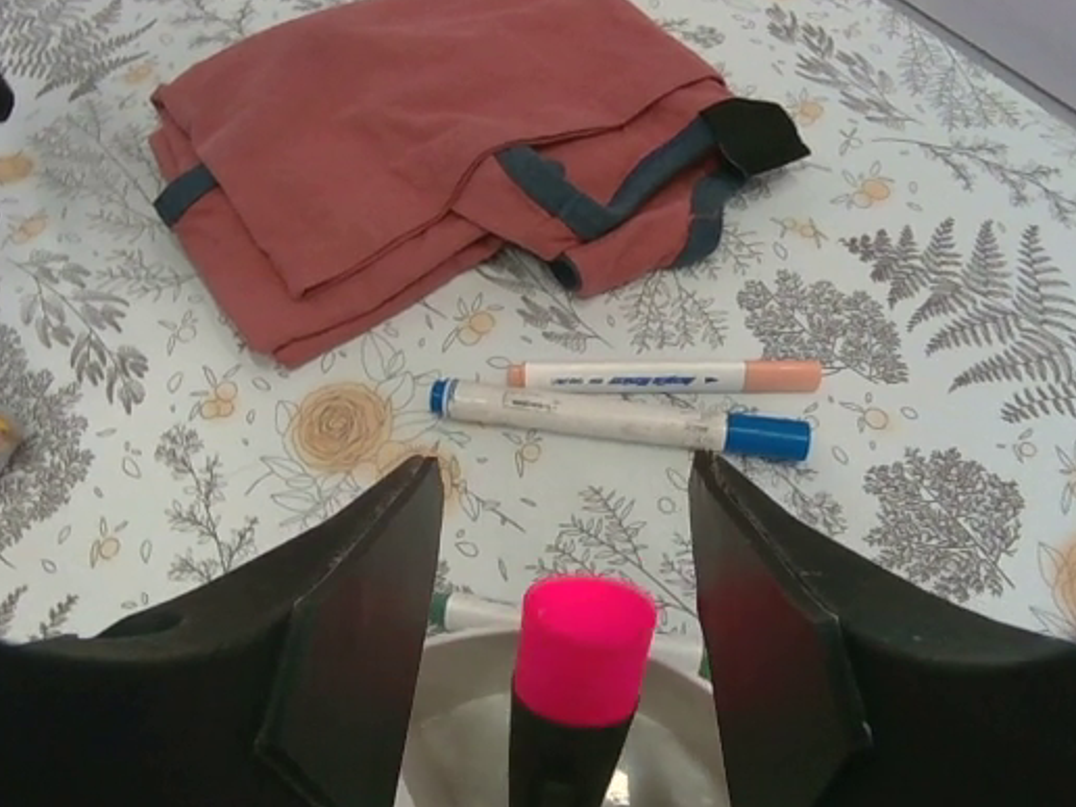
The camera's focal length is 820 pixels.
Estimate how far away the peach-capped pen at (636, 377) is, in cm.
32.0
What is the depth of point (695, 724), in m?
0.188
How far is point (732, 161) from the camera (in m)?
0.357
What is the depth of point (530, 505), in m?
0.304
